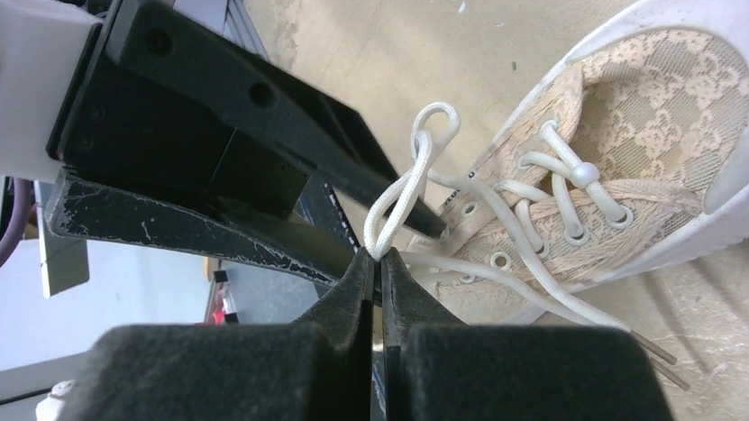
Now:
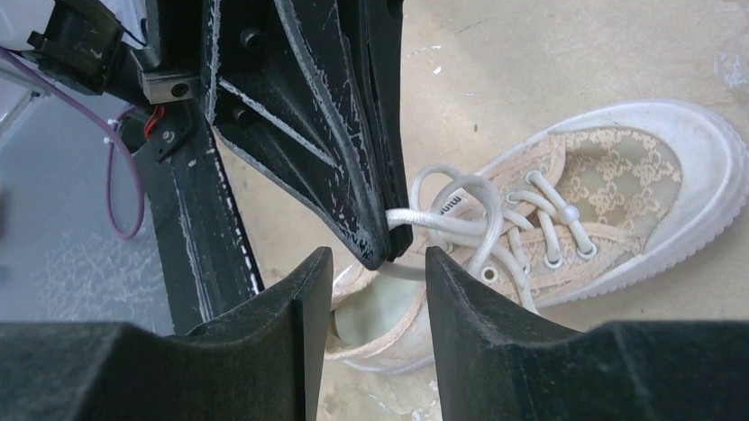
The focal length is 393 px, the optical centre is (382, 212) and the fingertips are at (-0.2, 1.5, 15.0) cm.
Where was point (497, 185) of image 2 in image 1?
[509, 149]
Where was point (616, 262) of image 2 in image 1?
[667, 228]
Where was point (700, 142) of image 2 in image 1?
out of view
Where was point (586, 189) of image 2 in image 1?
[630, 126]
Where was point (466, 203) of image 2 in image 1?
[477, 177]
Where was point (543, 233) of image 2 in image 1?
[556, 204]
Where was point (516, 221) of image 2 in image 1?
[521, 193]
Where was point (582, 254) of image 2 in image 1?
[614, 223]
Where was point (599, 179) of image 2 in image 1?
[646, 108]
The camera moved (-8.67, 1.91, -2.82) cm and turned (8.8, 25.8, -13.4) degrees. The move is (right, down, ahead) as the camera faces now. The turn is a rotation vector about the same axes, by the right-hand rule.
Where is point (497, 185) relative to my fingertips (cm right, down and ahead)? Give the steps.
Same point in image 1: (509, 149)
Lens distortion: small
With the camera's turn undone = (509, 149) rotated by (-8.8, -25.8, 13.4) degrees = (332, 221)
Disparity in x = 332 - 497 = -165 px
Pixels from centre = 332 - 382 = -50 px
Depth = (focal length * move right - pixels from centre * move ahead) / disparity = (393 * (-8.67) - (-50) * (-2.82)) / (-165) = (-3407.31 - 141) / (-165) = -3548.31 / (-165) = 21.5 cm
Right of the camera = (x - centre x) * depth / focal length = (497 - 382) * 21.5 / 393 = 6.3 cm
Down from the camera = (y - centre y) * depth / focal length = (185 - 212) * 21.5 / 393 = -1.5 cm
Offset = (right, down, depth) - fingertips = (6.3, -1.5, 21.5) - (-0.2, 1.5, 15.0) = (6.5, -3.0, 6.5) cm
Between the fingers? no
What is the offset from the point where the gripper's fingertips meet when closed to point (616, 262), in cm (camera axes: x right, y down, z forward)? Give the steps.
Same point in image 1: (667, 228)
Lens distortion: small
With the camera's turn undone = (667, 228) rotated by (-8.8, -25.8, 13.4) degrees = (442, 319)
Disparity in x = 442 - 616 = -174 px
Pixels from centre = 442 - 382 = 60 px
Depth = (focal length * move right - pixels from centre * move ahead) / disparity = (393 * (-8.67) - 60 * (-2.82)) / (-174) = (-3407.31 - (-169.2)) / (-174) = -3238.11 / (-174) = 18.6 cm
Right of the camera = (x - centre x) * depth / focal length = (616 - 382) * 18.6 / 393 = 11.1 cm
Down from the camera = (y - centre y) * depth / focal length = (262 - 212) * 18.6 / 393 = 2.4 cm
Offset = (right, down, depth) - fingertips = (11.1, 2.4, 18.6) - (-0.2, 1.5, 15.0) = (11.3, 0.9, 3.6) cm
Between the fingers? no
